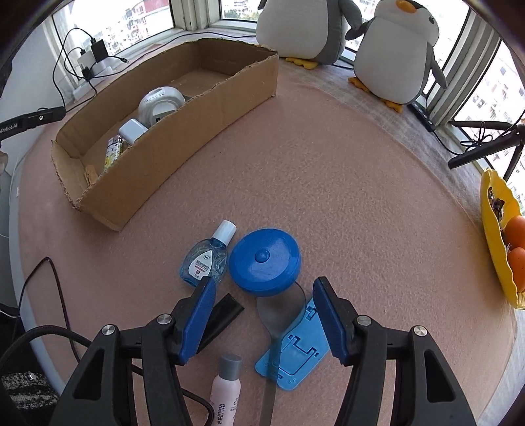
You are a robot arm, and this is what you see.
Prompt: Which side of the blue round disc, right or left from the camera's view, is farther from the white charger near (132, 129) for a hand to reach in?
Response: Right.

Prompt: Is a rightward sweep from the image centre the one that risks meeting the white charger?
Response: No.

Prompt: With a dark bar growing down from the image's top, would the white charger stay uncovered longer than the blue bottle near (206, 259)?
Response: No.

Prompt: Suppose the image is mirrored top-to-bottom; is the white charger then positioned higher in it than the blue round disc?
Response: No.

